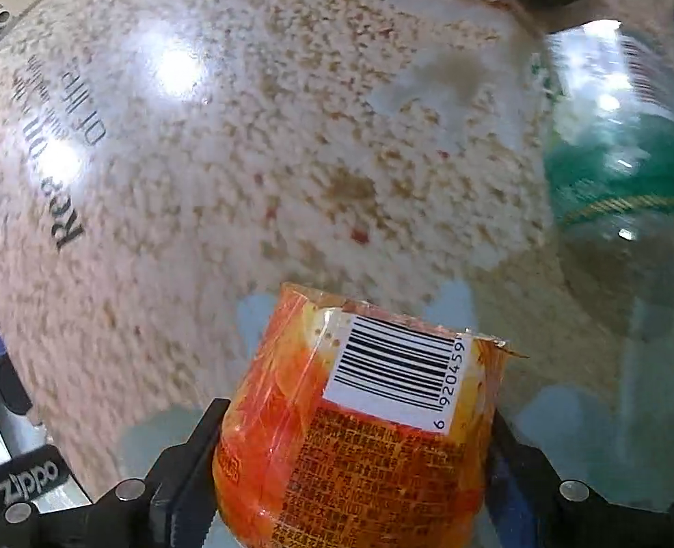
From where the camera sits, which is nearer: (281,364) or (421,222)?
(281,364)

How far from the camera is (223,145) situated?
0.583ft

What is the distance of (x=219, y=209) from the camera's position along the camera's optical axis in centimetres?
17.6

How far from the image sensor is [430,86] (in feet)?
0.575

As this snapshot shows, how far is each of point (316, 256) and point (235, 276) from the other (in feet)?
0.116

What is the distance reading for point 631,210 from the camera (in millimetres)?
110

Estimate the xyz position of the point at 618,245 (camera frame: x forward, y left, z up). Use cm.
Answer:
(16.6, -13.2, 1.5)

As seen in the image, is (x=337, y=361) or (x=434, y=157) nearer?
(x=337, y=361)

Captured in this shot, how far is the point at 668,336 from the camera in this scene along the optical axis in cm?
16.1

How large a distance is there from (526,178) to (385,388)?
0.463ft

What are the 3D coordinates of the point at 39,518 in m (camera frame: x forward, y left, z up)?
(0.062, 0.065, -0.051)

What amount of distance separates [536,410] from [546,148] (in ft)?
0.362

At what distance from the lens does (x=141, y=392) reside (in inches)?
6.75

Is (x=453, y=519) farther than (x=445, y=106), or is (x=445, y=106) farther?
(x=445, y=106)

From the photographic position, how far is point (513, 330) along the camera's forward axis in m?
0.166

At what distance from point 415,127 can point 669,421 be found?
19.7 centimetres

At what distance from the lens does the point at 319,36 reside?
0.180 meters

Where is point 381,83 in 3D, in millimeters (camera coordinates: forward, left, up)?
(176, -19, 87)

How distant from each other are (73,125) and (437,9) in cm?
19.9

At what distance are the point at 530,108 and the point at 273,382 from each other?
0.564ft

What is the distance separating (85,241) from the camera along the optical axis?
0.178 m
